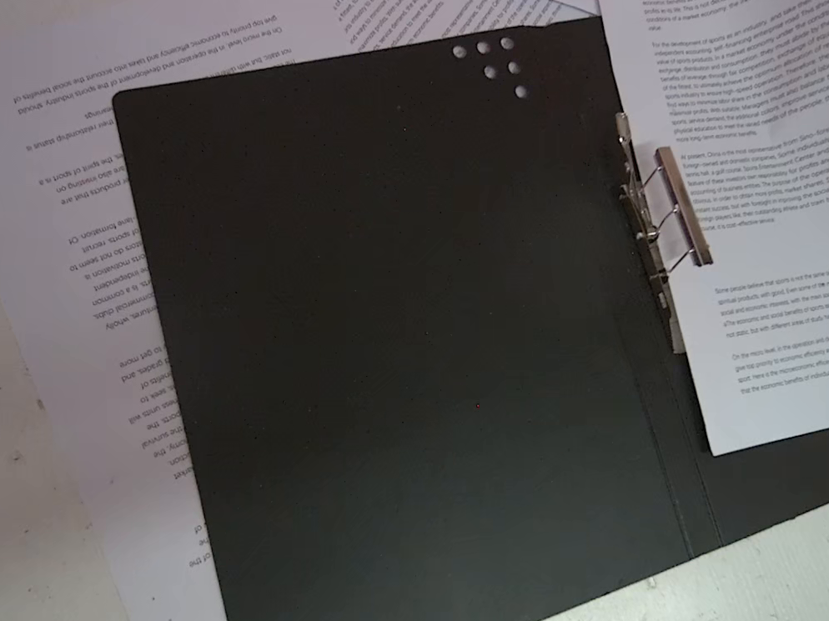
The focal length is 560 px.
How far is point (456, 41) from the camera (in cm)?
33.4
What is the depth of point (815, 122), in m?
0.37
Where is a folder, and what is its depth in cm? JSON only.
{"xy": [455, 466], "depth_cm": 29.2}
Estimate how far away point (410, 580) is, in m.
0.28
